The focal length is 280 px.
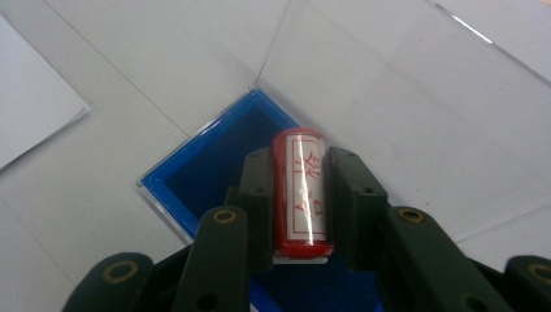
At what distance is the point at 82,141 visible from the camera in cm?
16.2

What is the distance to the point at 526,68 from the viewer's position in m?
0.22

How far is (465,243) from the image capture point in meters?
0.16

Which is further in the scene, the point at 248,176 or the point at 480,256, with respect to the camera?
the point at 480,256

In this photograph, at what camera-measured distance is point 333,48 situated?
20.4 centimetres

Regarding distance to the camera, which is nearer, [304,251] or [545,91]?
[304,251]

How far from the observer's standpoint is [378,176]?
17.3cm

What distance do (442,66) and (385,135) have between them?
8.0 centimetres

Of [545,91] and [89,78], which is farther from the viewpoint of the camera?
[545,91]

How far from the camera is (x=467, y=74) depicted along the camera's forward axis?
0.21 m

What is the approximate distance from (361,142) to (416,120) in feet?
0.14

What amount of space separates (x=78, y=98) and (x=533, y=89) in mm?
317

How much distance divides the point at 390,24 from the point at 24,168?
26.1 cm

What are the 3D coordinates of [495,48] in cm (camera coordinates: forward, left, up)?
(22.2, -17.6, 8.6)

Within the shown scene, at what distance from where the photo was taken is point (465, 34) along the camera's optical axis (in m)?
0.22

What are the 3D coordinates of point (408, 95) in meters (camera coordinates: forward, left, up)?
(0.196, -0.094, 0.043)

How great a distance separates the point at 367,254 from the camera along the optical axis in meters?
0.08

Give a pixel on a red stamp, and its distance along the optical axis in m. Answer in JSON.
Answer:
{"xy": [302, 195], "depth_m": 0.093}
